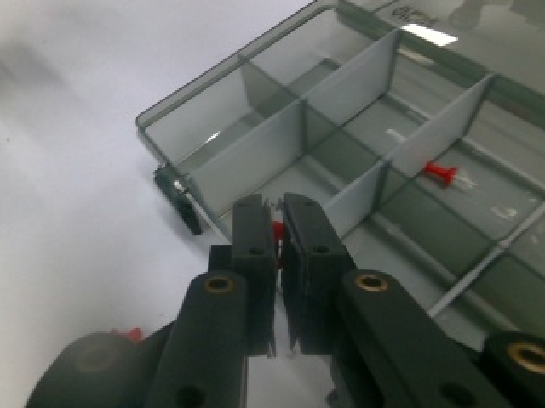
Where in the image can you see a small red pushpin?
[276,230]

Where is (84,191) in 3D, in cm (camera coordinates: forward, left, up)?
(20.8, 11.0, 0.8)

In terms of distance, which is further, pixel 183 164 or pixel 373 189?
pixel 183 164

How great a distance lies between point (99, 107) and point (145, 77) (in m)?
0.04

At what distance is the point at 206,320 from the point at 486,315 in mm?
134

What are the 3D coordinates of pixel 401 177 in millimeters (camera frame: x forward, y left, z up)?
(143, -48, 10)

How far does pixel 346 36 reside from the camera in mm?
219

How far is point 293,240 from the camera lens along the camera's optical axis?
0.283 feet

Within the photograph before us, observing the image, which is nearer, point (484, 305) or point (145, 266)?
point (484, 305)

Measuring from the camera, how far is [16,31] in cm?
30.7

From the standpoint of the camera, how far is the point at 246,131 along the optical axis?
0.704 ft

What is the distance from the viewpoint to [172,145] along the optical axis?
0.20 m

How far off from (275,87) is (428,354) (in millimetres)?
149

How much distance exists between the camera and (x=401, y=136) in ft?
0.66

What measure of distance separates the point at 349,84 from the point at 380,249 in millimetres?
81

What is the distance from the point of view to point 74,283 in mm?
180

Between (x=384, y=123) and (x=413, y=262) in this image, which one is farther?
(x=384, y=123)

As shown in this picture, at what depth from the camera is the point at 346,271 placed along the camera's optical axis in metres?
0.08
